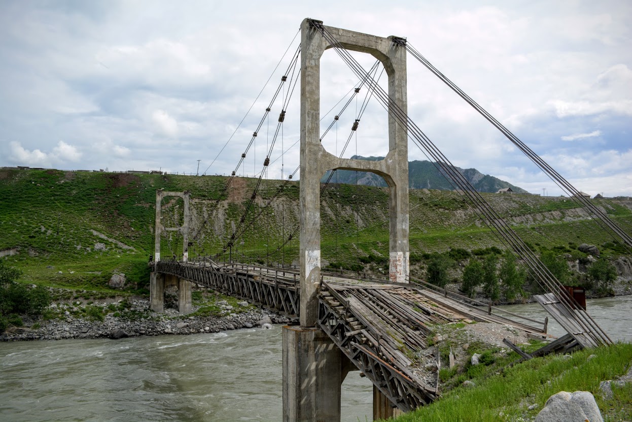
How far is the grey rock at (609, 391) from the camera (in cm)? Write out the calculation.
Opposite edges: (599, 384), (624, 384)
Physical size ≈ 35.9 cm
Apparent size = 624 - 599 = 25 px
Focal length ≈ 440 px
Depth = focal length × physical size / apparent size = 440 × 35.9 / 25 = 631.8 cm
